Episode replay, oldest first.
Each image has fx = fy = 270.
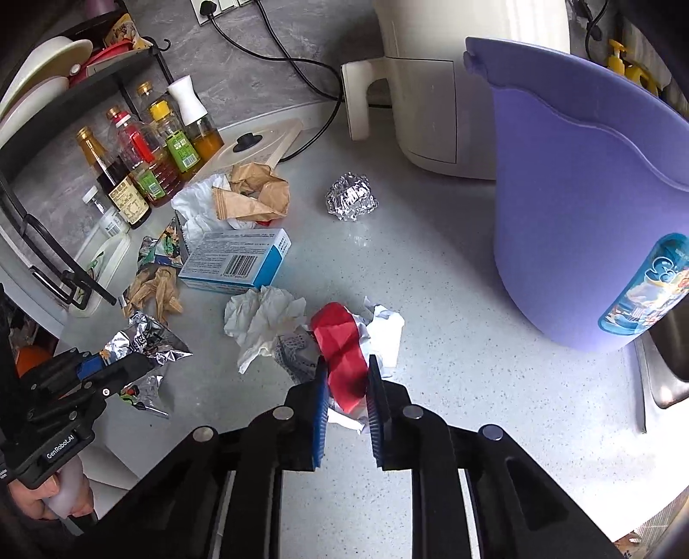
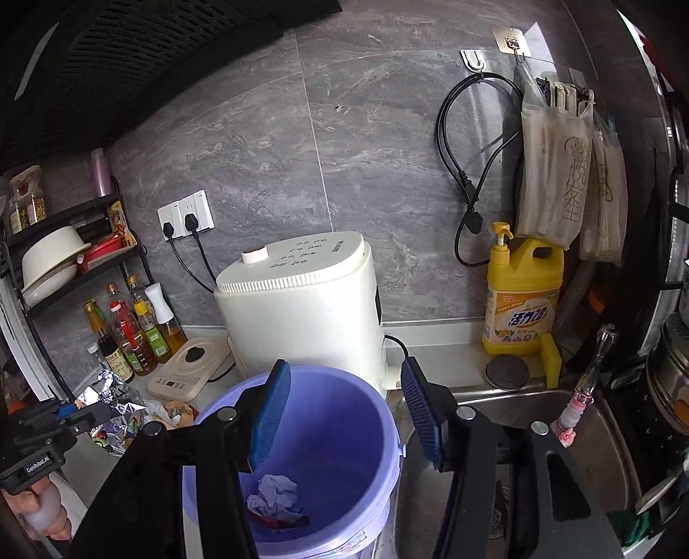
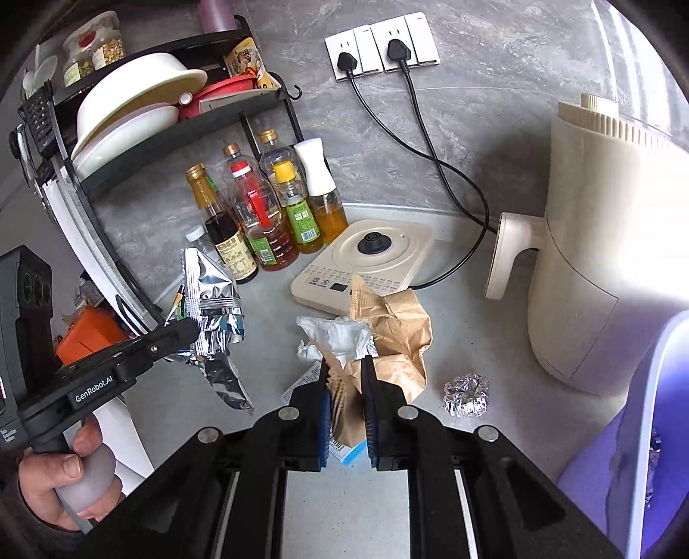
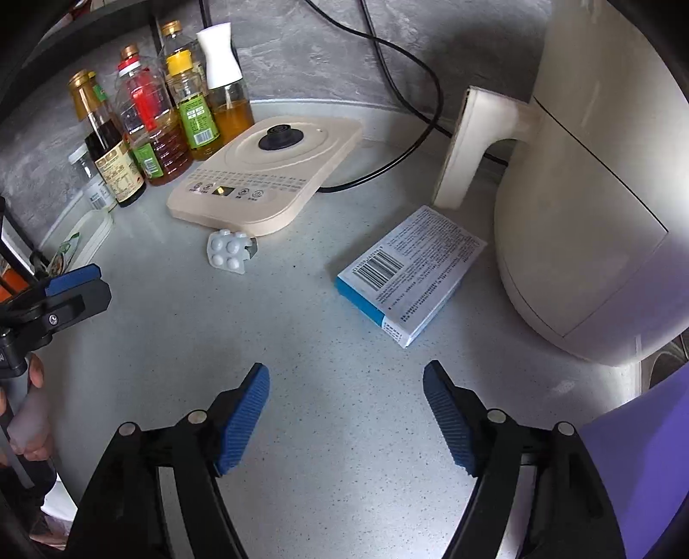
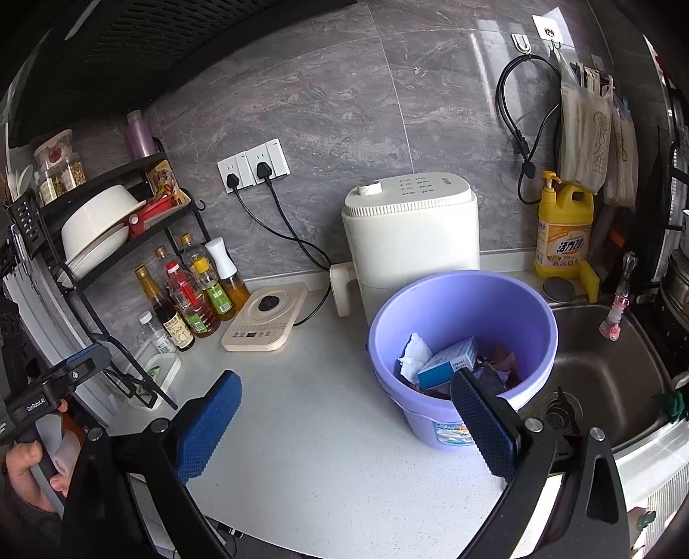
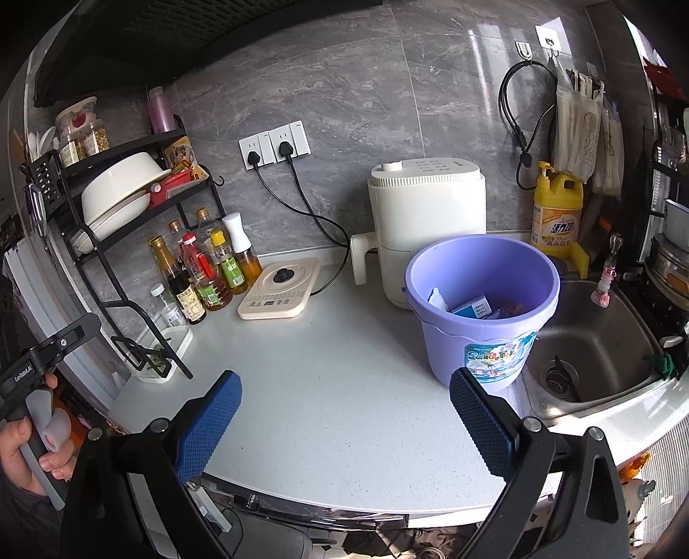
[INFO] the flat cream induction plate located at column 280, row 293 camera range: 61.2 centimetres.
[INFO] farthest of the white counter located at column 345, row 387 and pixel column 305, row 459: The white counter located at column 345, row 387.
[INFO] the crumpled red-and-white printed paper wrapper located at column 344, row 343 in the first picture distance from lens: 11.4 centimetres.
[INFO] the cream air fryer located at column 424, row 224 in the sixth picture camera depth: 38.6 centimetres.
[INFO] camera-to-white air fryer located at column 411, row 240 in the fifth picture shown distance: 32.9 centimetres.
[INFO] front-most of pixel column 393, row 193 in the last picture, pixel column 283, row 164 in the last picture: Pixel column 393, row 193 in the last picture.
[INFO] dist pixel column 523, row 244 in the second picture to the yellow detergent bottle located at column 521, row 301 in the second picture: 9.3 centimetres.
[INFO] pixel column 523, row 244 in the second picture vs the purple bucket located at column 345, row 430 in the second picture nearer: The purple bucket located at column 345, row 430 in the second picture.
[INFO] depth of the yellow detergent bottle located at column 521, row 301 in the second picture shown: 36.4 centimetres.
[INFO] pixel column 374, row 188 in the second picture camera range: 42.2 centimetres.
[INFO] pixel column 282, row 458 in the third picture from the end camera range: 13.7 centimetres.
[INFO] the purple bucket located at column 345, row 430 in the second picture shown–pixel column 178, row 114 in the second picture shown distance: 68.9 centimetres.
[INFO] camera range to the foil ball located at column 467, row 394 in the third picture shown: 20.7 centimetres.
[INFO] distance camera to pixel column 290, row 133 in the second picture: 40.3 centimetres.
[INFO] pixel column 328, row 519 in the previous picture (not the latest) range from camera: 24.2 centimetres.
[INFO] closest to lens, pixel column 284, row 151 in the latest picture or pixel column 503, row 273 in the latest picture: Pixel column 503, row 273 in the latest picture.
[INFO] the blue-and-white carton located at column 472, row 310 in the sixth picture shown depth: 31.1 centimetres.
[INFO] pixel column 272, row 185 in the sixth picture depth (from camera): 62.7 centimetres.
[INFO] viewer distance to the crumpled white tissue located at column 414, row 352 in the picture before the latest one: 33.5 centimetres.
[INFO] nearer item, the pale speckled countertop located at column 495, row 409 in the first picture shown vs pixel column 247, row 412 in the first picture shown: The pale speckled countertop located at column 495, row 409 in the first picture shown.
